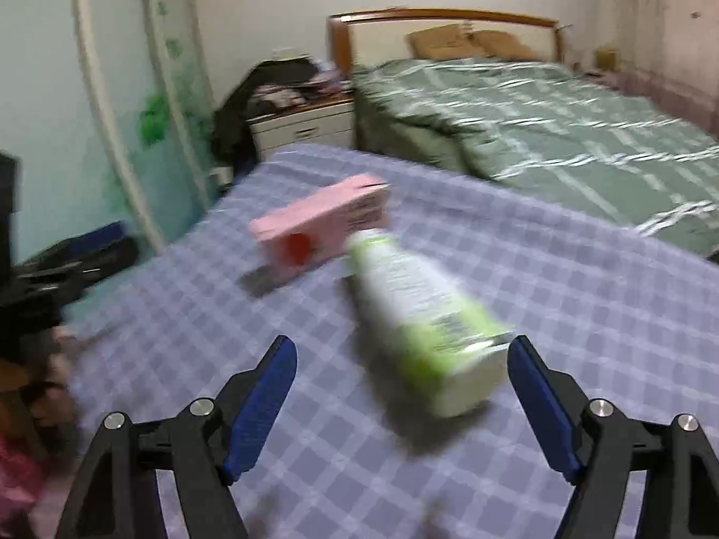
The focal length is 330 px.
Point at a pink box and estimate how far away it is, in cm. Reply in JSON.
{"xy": [306, 232], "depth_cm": 26.4}
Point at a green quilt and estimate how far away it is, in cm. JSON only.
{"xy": [531, 128], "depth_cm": 103.1}
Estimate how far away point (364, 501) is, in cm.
14.3
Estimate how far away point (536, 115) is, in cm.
115.9
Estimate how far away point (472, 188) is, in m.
0.335
